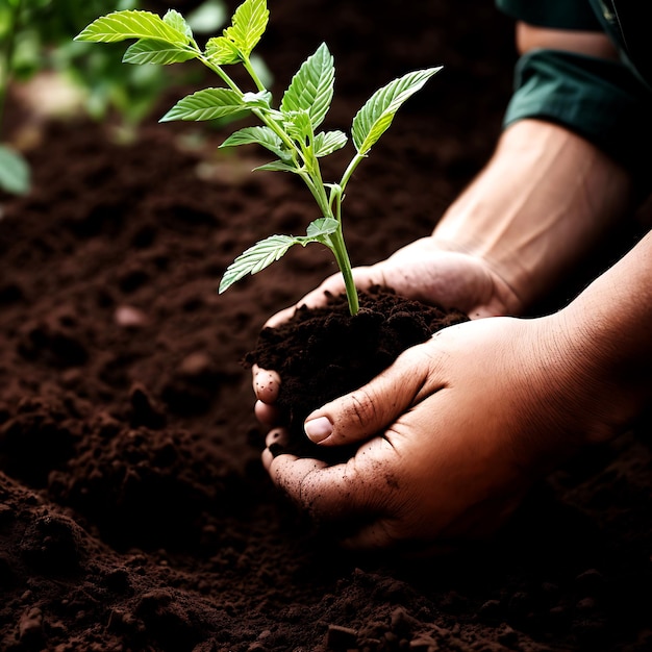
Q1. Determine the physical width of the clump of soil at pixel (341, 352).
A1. ~9.9 cm

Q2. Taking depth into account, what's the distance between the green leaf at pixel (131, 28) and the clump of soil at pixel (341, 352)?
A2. ~17.8 cm

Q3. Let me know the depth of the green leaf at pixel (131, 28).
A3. ~49.1 cm

